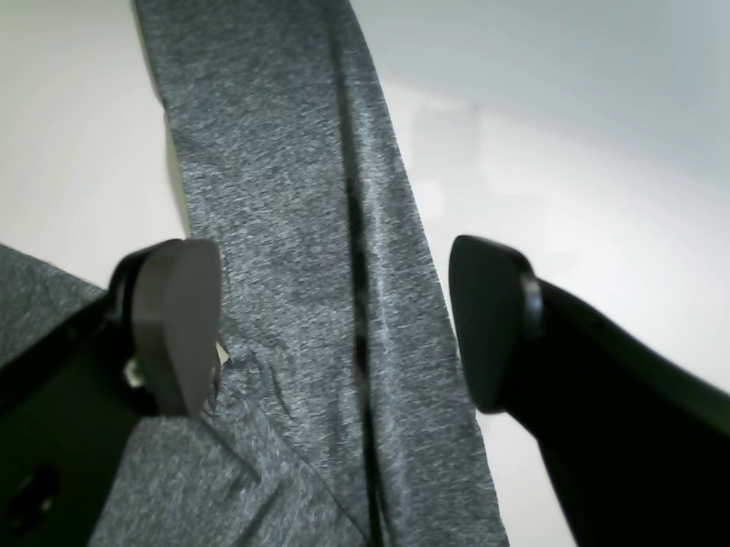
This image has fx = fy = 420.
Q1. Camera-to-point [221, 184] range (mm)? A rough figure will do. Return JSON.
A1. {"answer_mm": 276}

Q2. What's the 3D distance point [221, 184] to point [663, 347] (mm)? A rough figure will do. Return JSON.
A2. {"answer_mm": 306}

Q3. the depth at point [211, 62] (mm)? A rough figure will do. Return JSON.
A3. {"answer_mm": 285}

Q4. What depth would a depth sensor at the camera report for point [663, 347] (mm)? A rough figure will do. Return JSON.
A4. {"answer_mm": 279}

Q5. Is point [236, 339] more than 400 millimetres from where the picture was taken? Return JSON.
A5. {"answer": false}

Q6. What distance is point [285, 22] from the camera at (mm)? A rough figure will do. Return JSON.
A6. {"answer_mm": 288}

